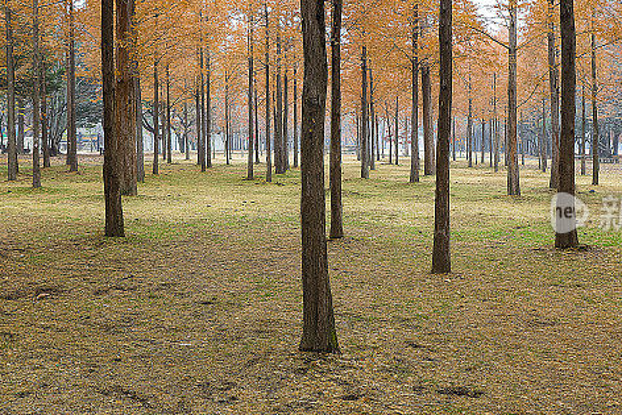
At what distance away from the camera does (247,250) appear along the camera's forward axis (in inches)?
436

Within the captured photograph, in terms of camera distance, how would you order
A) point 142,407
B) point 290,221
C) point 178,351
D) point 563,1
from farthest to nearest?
1. point 290,221
2. point 563,1
3. point 178,351
4. point 142,407

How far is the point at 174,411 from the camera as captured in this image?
4464 millimetres

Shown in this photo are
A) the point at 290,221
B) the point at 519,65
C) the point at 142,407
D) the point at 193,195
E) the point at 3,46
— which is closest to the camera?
the point at 142,407

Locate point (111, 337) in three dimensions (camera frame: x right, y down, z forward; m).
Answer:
(-1.83, 1.20, 6.17)

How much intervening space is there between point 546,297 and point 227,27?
21.4m

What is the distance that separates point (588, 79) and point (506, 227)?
14.4 m

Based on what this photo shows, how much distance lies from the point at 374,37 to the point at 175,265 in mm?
14124

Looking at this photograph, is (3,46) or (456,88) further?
(456,88)

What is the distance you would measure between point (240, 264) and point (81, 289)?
250 centimetres

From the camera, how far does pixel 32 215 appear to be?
48.2 feet

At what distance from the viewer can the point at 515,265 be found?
9.89 metres

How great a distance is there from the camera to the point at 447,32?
28.2 feet

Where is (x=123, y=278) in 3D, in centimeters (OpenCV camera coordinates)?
(-246, 93, 880)

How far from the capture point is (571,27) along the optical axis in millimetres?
10327

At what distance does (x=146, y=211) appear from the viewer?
16101mm

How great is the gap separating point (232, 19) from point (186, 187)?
7523 millimetres

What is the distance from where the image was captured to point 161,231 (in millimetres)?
12959

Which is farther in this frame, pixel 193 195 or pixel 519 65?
pixel 519 65

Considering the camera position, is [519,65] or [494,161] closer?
[519,65]

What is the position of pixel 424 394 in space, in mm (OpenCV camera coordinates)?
(829, 1361, 4867)

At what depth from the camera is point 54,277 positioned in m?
8.73

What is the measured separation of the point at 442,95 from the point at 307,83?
145 inches
